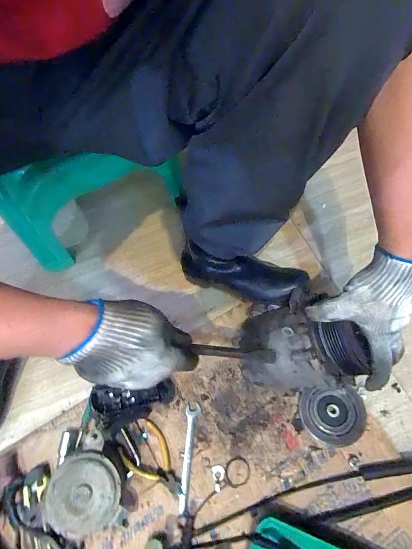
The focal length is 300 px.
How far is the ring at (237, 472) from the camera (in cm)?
47.6
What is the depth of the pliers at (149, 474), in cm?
47.1
